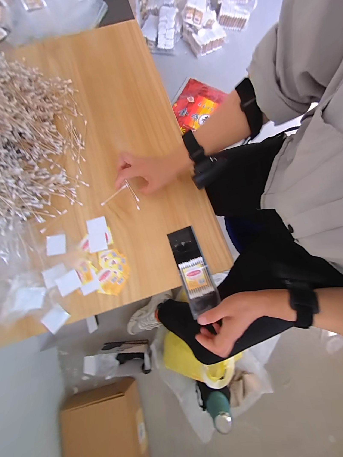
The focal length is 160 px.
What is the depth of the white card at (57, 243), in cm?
35.4
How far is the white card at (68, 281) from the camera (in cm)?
33.5
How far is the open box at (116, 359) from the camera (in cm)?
72.0
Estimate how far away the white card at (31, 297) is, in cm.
32.1
